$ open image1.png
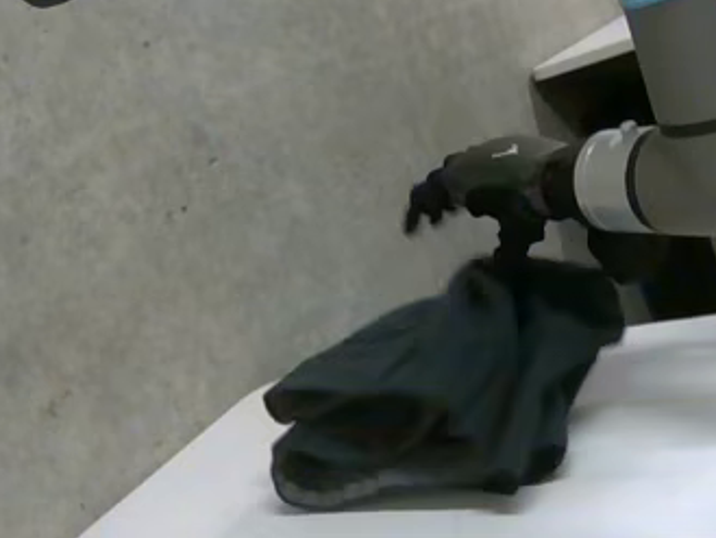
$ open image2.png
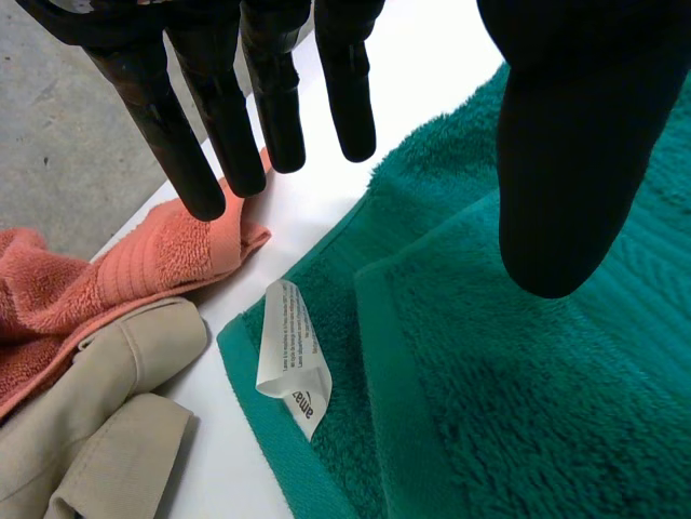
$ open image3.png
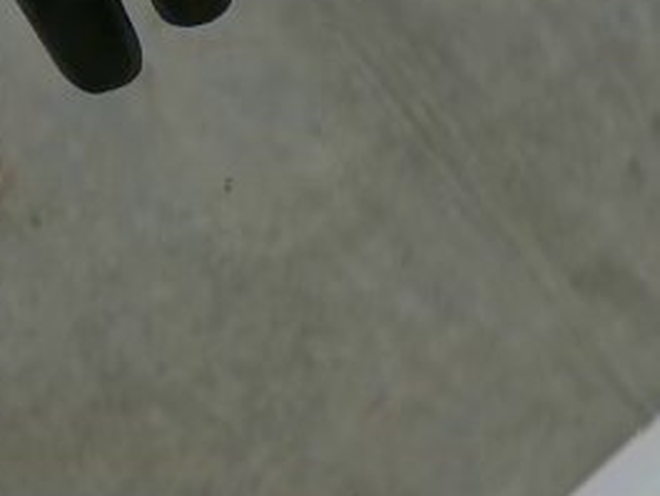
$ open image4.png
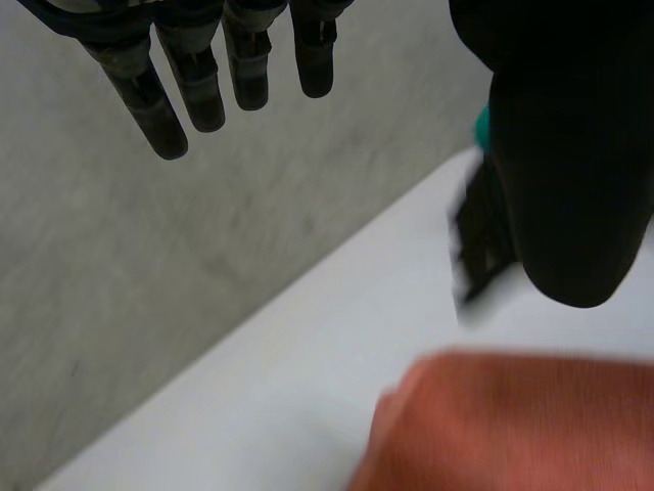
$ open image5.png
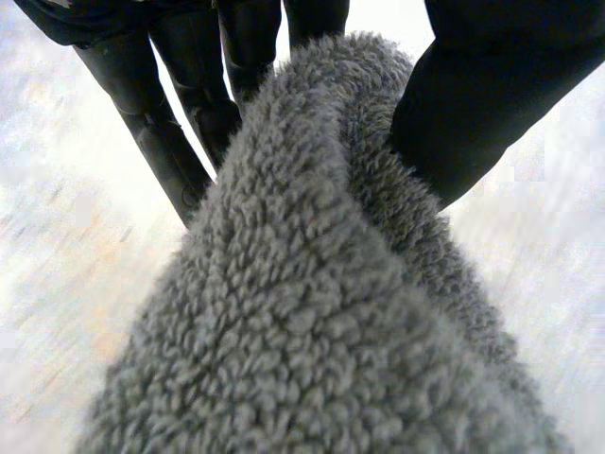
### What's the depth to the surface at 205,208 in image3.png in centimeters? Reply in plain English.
67.1 cm.

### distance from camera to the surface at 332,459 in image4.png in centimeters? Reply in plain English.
I'd say 31.8 cm.

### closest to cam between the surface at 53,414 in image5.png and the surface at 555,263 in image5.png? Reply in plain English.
Closer: the surface at 53,414 in image5.png

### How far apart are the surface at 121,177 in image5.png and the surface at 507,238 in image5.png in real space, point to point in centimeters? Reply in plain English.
About 65.4 cm apart.

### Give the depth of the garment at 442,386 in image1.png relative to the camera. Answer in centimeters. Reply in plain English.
54.1 cm from the camera.

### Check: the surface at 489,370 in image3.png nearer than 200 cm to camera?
Yes

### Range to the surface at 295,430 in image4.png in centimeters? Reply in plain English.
36.8 cm or so.

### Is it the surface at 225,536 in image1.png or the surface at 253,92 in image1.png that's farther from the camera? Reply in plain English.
The farther one is the surface at 253,92 in image1.png.

